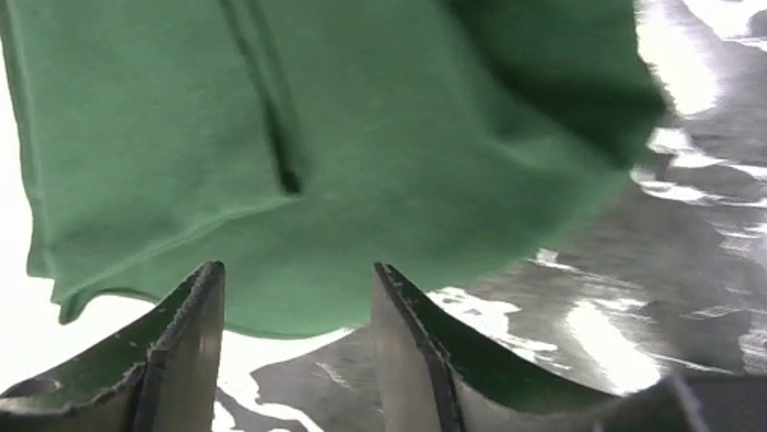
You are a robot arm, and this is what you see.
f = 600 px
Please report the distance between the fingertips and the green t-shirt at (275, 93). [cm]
About 6.9 cm.
